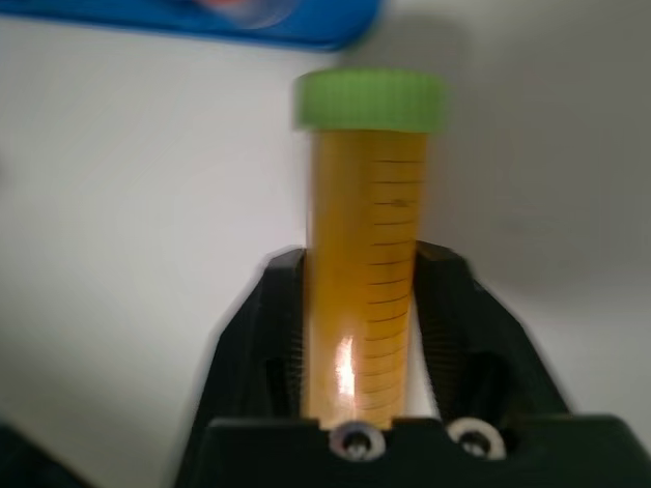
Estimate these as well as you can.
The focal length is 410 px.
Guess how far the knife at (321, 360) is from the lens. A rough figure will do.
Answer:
The camera can't see the knife from here.
Distance from camera to the yellow test tube at (368, 256): does it exceed 7 cm? Yes or no?
Answer:
yes
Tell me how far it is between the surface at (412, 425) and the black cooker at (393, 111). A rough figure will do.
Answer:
I can't see the black cooker here.
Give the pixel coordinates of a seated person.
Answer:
There isn't a seated person in this view.
Depth estimate for the surface at (331, 357), please. A rough figure will do.
Answer:
about 10 cm
